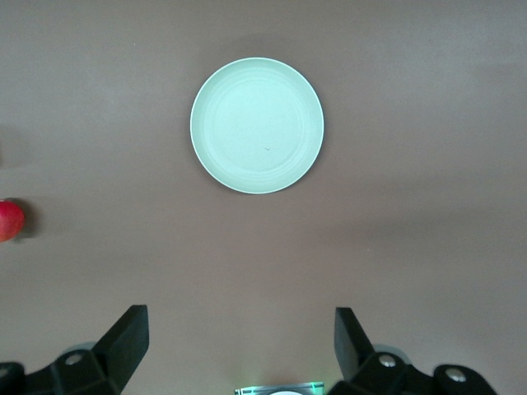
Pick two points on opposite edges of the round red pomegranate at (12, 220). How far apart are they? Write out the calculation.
True span ≈ 6.3 cm
Edges: (12, 202), (12, 238)
Span in pixels = 238 - 202 = 36 px
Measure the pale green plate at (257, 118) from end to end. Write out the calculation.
True span ≈ 22.5 cm
Edges: (256, 58), (256, 192)
Span in pixels = 192 - 58 = 134 px
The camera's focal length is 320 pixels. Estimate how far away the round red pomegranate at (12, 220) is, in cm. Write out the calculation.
Distance from the camera = focal length · true span / span in pixels = 320 · 6.3 / 36 = 56.0 cm
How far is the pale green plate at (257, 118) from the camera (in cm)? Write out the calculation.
Distance from the camera = focal length · true span / span in pixels = 320 · 22.5 / 134 = 53.7 cm
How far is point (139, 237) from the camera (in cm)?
60.6
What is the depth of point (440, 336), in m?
0.66
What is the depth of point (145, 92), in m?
0.55
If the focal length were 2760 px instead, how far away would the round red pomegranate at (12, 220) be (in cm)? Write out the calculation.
Distance from the camera = focal length · true span / span in pixels = 2760 · 6.3 / 36 = 483.0 cm
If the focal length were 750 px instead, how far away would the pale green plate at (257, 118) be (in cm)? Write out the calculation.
Distance from the camera = focal length · true span / span in pixels = 750 · 22.5 / 134 = 125.9 cm
